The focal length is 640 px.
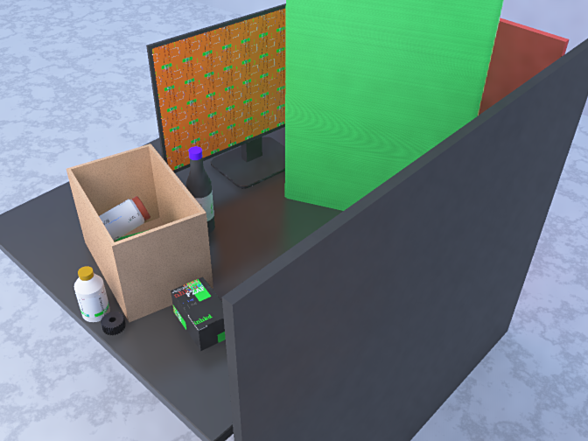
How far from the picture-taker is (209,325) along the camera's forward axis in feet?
4.23

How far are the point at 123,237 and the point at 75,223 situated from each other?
0.25m

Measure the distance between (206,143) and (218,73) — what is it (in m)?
0.19

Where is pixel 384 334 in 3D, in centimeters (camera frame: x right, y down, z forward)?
(18.2, 22.9, 129.3)

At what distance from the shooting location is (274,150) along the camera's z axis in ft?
6.15

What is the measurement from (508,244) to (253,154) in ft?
2.42

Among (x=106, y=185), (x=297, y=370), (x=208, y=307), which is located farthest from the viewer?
(x=106, y=185)

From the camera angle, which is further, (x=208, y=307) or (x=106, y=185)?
(x=106, y=185)

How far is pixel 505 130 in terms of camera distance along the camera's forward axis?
1279mm

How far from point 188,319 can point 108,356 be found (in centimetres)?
88.5

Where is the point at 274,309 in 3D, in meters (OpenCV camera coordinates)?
(-0.028, 0.125, 0.908)

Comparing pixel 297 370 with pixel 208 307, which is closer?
pixel 297 370

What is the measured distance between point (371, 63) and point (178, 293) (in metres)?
0.65

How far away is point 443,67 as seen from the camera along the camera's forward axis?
1.35m

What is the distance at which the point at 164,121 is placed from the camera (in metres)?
1.55

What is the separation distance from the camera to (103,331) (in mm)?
1351

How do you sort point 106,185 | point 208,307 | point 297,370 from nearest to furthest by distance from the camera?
point 297,370, point 208,307, point 106,185

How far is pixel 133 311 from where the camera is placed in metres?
1.36

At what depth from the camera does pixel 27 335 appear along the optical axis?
7.016ft

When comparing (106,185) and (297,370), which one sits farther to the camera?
(106,185)

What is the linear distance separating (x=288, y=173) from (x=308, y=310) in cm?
72.4

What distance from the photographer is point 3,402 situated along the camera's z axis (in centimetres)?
194.0

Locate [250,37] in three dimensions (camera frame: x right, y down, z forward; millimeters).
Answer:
(-107, -454, 1592)
